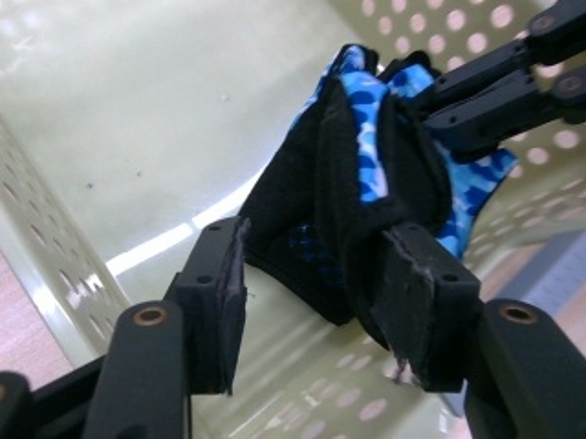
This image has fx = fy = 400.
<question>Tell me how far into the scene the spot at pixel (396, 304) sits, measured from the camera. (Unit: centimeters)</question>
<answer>Roughly 8.5cm</answer>
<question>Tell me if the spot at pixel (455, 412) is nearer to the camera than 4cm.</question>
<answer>No</answer>
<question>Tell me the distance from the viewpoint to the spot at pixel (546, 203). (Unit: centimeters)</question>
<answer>Roughly 17.6cm</answer>
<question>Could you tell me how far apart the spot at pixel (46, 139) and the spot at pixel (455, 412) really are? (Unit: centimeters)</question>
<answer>Roughly 19.6cm</answer>
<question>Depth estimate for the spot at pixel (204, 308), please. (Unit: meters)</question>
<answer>Roughly 0.072m</answer>
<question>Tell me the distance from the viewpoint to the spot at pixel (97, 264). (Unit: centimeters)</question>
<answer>Roughly 16.7cm</answer>
